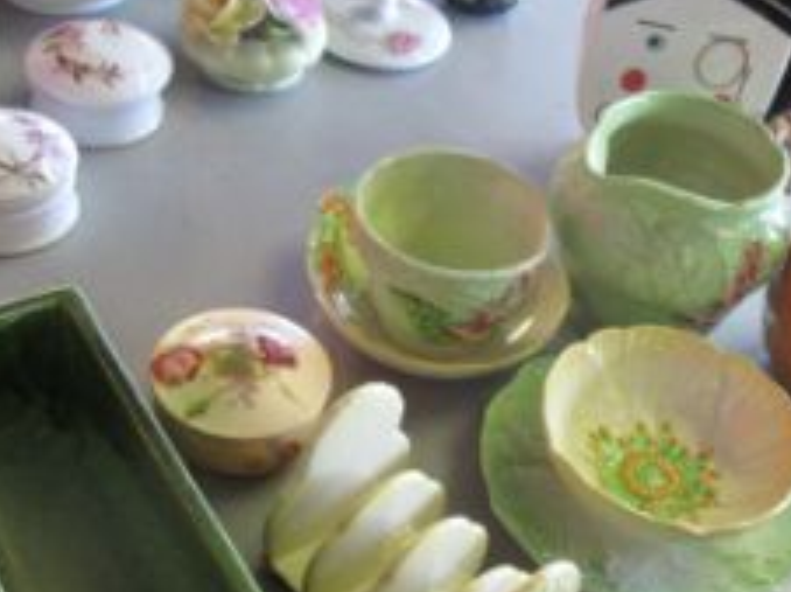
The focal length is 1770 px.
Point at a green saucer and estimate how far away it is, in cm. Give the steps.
Pixel: (614, 562)
Edge pixels: (481, 453), (778, 590)
Span in pixels = sqrt((778 - 481)^2 + (590 - 453)^2) = 327 px
True span: about 12.4 cm
Depth = focal length * true span / span in pixels = 1770 * 12.4 / 327 = 67.1 cm
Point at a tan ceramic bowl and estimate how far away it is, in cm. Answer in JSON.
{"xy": [673, 432], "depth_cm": 70.3}
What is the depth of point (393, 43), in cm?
87.5
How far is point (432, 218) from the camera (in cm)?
73.7
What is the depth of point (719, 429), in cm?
70.1
